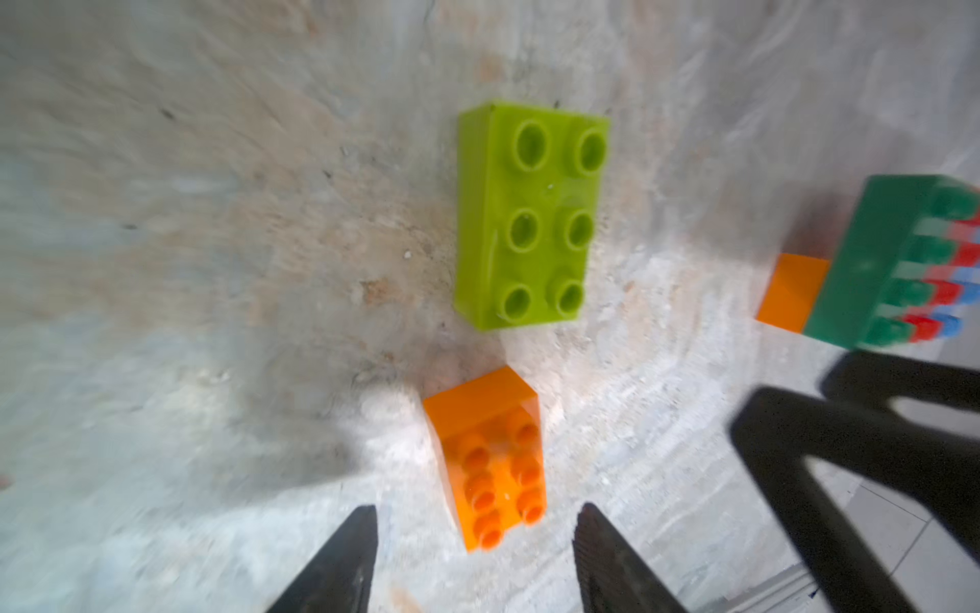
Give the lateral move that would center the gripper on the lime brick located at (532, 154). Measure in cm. right 1.3 centimetres
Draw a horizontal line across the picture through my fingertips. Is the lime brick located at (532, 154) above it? yes
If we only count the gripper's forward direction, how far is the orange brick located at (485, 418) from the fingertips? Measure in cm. 1.0 centimetres
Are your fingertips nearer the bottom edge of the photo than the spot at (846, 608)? no
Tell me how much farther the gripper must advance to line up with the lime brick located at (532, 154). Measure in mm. 22 millimetres
